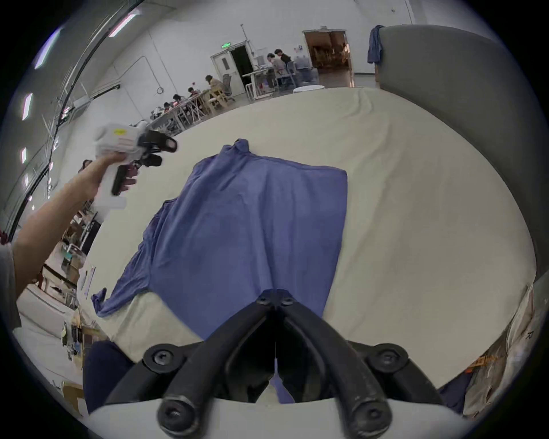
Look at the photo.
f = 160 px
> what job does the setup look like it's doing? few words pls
Folding or flattening a garment
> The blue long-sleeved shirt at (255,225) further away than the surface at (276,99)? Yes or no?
no
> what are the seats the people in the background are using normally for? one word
Sitting
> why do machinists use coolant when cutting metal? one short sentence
It carries away heat and reduces friction so the tool lasts longer.
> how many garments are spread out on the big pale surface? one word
One
